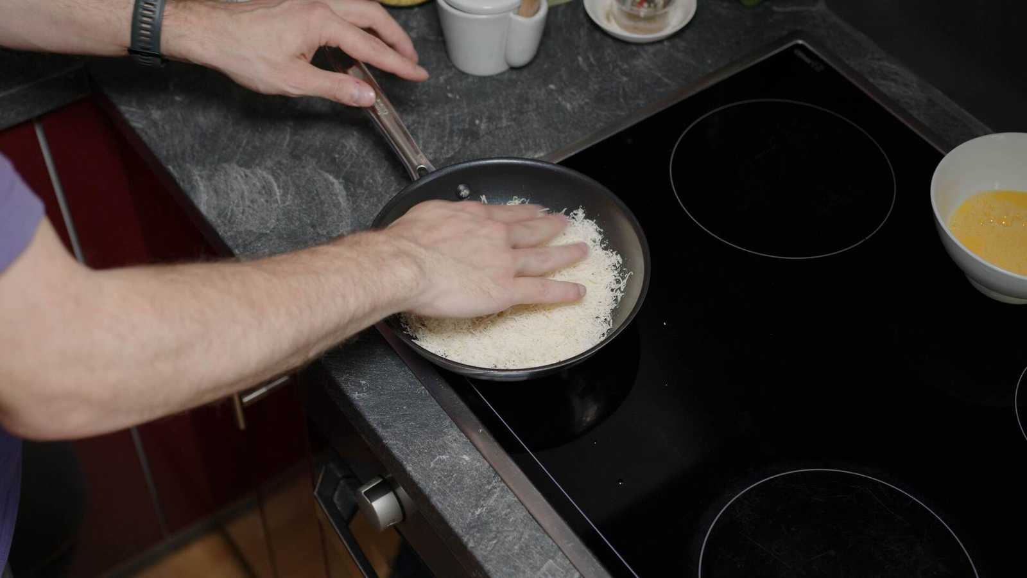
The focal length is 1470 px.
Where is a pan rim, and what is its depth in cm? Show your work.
Position in the image: (521, 370)
Edges: (385, 319), (650, 268)
Size in the image = sqrt((650 - 385)**2 + (319 - 268)**2) = 270 px
Real size ~ 21.7 cm
Depth = focal length * real size / size in the image = 1470 * 21.7 / 270 = 118.1 cm
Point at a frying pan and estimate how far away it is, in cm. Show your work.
Position in the image: (504, 189)
Edges: (328, 60), (640, 307)
Size in the image = sqrt((640 - 328)**2 + (307 - 60)**2) = 398 px
Real size ~ 35.7 cm
Depth = focal length * real size / size in the image = 1470 * 35.7 / 398 = 131.9 cm
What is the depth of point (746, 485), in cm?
119.8
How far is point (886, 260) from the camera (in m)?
1.348
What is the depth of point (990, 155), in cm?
135.7
